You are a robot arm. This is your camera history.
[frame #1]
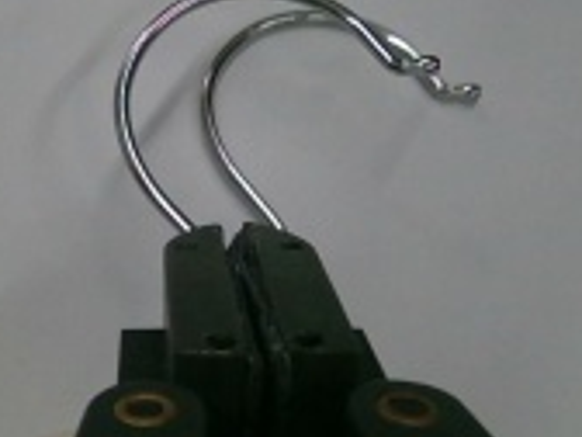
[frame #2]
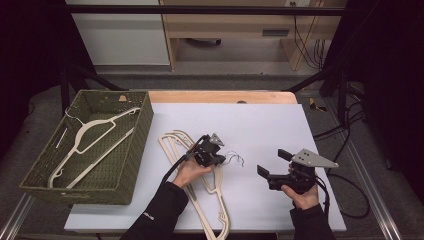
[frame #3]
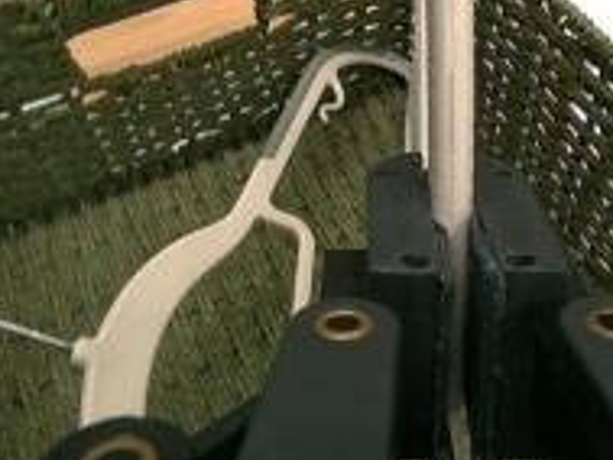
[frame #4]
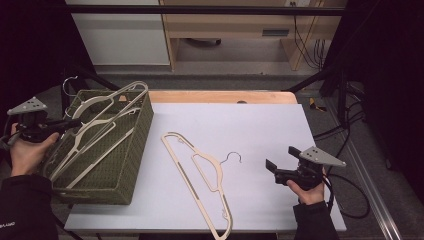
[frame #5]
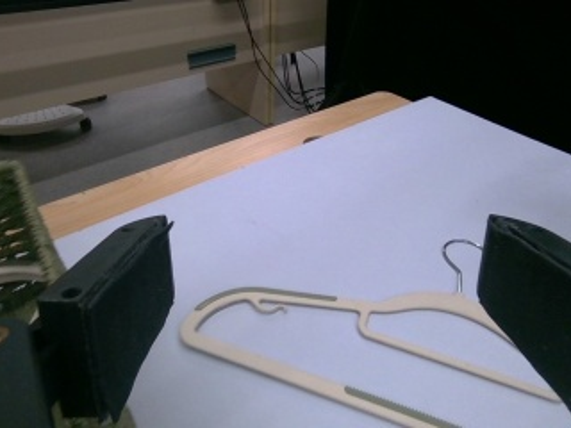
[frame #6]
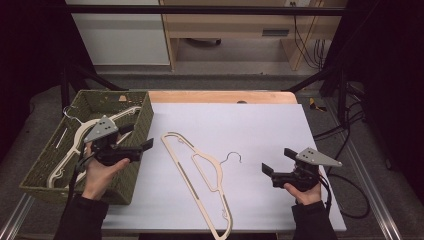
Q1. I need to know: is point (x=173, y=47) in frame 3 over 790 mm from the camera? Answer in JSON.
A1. {"result": false}

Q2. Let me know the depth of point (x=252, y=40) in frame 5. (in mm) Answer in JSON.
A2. {"result_mm": 1559}

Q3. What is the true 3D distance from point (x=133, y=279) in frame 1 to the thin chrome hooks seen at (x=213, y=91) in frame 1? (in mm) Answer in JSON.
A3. {"result_mm": 40}

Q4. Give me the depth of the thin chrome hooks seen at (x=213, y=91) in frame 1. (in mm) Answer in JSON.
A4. {"result_mm": 139}

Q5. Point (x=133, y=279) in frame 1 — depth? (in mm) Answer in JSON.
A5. {"result_mm": 121}

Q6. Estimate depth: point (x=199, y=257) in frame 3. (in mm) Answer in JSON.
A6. {"result_mm": 240}

